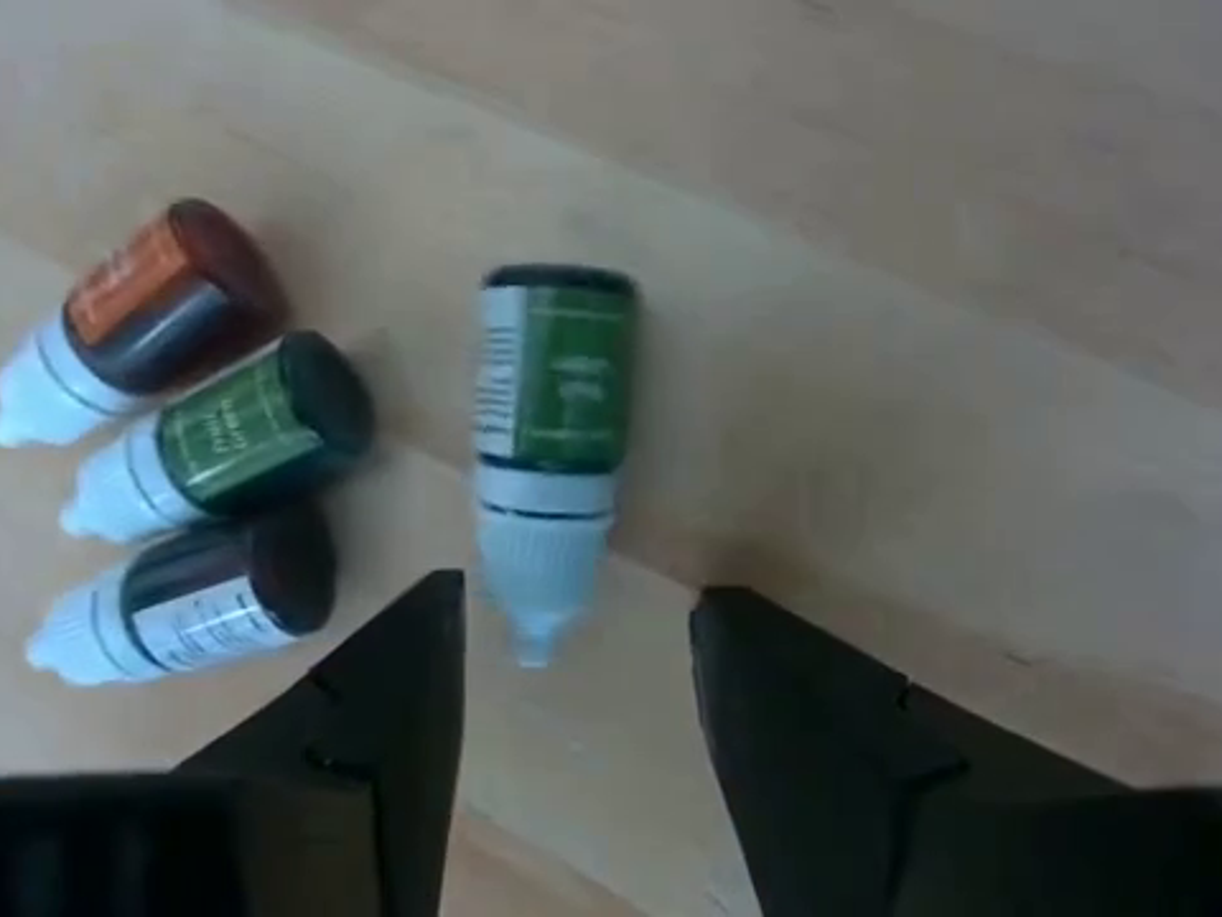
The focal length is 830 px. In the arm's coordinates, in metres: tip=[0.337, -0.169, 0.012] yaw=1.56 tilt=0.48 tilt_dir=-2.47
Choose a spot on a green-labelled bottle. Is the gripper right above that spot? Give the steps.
Green-labelled bottle: at (553, 421)
Going straight down, the gripper lands at: (589, 610)
Offset right in the picture: about 0.001 m
Offset up in the picture: about 0.024 m
Picture right, in the arm's axes = (cos(yaw), sin(yaw)) = (cos(1.56), sin(1.56)) = (0.011, 1.000)
Picture up, in the arm's axes = (-sin(yaw), cos(yaw)) = (-1.000, 0.011)
Move = offset right * picture right + offset up * picture up = 0.001 * (0.011, 1.000) + 0.024 * (-1.000, 0.011) = (-0.024, 0.001) m
Goal = tip + move = (0.337, -0.169) + (-0.024, 0.001) = (0.313, -0.168) m
Distance to move = sqrt((-0.024)^2 + 0.001^2) = 0.024 m
Lined up (within 0.02 m)? 0.024 >= 0.02, so no
